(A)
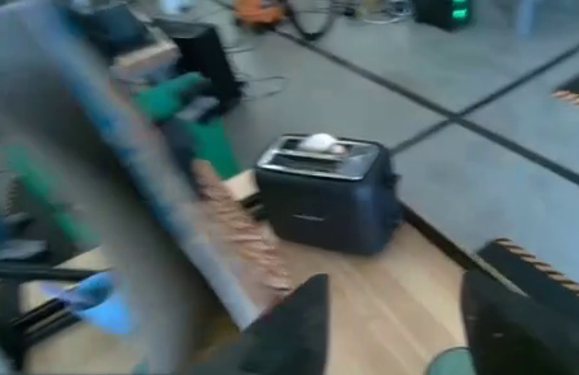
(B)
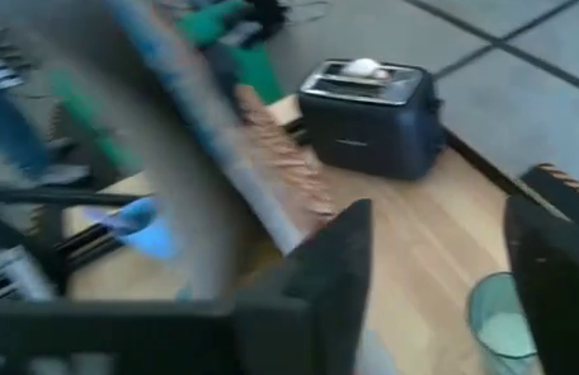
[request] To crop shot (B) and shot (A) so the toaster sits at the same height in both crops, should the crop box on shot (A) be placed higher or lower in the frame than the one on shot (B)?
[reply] lower
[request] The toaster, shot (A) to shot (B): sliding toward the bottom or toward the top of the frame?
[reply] toward the top
